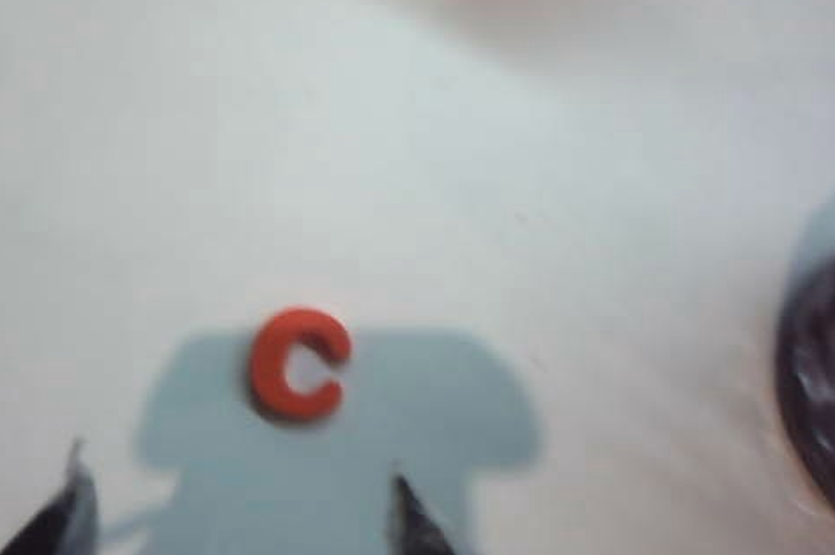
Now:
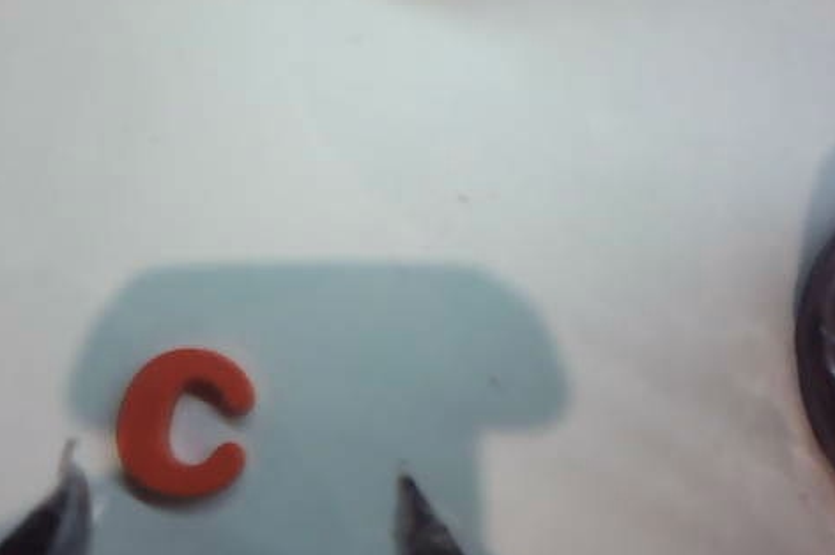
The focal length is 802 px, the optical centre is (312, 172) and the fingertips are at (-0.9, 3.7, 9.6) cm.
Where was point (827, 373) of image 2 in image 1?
[796, 378]
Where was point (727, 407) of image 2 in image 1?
[717, 401]
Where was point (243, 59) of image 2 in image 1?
[355, 97]
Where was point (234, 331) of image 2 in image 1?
[341, 298]
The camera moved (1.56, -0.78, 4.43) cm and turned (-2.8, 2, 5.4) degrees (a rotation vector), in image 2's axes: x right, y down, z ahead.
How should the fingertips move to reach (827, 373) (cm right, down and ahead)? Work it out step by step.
In image 1: (796, 378)
Lens distortion: small
Corrected for the turn = (796, 378) rotated by (2.8, -2, -5.4) degrees = (769, 289)
Parallax in y = 289 − 373 = -84 px
Pixels from centre = 289 − 172 = 117 px
Depth = (focal length × move down − pixels from centre × move ahead) ÷ parallax = (802 × (-0.78) − 117 × 4.43) ÷ (-84) = (-625.56 − 518.31) ÷ (-84) = -1143.87 ÷ (-84) = 13.6 cm
Right of the camera = (x − centre x) × depth ÷ focal length = (827 − 312) × 13.6 ÷ 802 = 8.7 cm
Down from the camera = (y − centre y) × depth ÷ focal length = (373 − 172) × 13.6 ÷ 802 = 3.4 cm
Offset = (right, down, depth) − fingertips = (8.7, 3.4, 13.6) − (-0.9, 3.7, 9.6) = (9.6, -0.3, 4.0) cm
Between the fingers? no
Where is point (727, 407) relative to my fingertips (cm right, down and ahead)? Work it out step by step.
In image 1: (717, 401)
Lens distortion: small
Corrected for the turn = (717, 401) rotated by (2.8, -2, -5.4) degrees = (695, 319)
Parallax in y = 319 − 407 = -88 px
Pixels from centre = 319 − 172 = 147 px
Depth = (focal length × move down − pixels from centre × move ahead) ÷ parallax = (802 × (-0.78) − 147 × 4.43) ÷ (-88) = (-625.56 − 651.21) ÷ (-88) = -1276.77 ÷ (-88) = 14.5 cm
Right of the camera = (x − centre x) × depth ÷ focal length = (727 − 312) × 14.5 ÷ 802 = 7.5 cm
Down from the camera = (y − centre y) × depth ÷ focal length = (407 − 172) × 14.5 ÷ 802 = 4.2 cm
Offset = (right, down, depth) − fingertips = (7.5, 4.2, 14.5) − (-0.9, 3.7, 9.6) = (8.4, 0.5, 4.9) cm
Between the fingers? no
